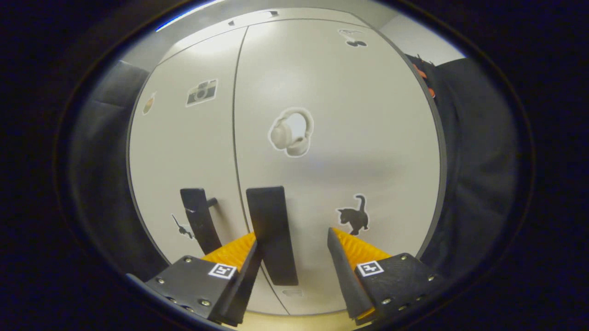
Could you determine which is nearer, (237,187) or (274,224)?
(274,224)

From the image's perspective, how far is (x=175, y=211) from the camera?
154 mm

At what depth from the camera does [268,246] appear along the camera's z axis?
11.1 cm

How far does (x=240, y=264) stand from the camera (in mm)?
80

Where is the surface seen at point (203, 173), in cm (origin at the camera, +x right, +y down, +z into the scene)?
(-10.7, 0.5, 14.7)

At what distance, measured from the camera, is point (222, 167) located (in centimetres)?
14.6

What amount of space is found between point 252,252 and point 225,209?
74mm

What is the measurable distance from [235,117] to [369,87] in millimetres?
159

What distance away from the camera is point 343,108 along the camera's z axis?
0.448ft

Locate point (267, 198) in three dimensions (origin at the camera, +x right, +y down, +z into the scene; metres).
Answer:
(-0.021, 0.024, 0.105)

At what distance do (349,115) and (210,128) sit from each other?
15.5cm

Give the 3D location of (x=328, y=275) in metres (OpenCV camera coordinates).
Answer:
(0.048, 0.176, 0.157)

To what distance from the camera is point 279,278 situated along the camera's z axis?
11.7cm

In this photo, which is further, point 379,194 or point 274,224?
point 379,194

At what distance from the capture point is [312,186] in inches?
5.70

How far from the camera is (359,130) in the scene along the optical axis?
0.451 ft

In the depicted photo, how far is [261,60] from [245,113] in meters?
0.091

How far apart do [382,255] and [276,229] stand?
8.9cm

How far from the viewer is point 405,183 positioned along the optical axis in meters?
0.139

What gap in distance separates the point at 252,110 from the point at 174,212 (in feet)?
0.654

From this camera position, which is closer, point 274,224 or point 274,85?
point 274,224
